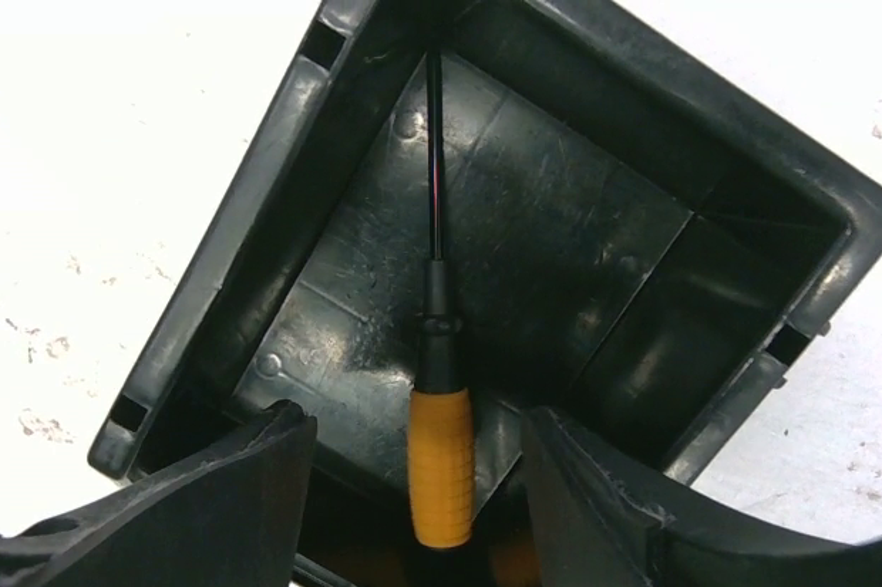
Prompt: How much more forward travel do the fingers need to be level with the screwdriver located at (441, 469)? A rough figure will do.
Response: 1 cm

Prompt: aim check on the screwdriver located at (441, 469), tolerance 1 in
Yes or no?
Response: no

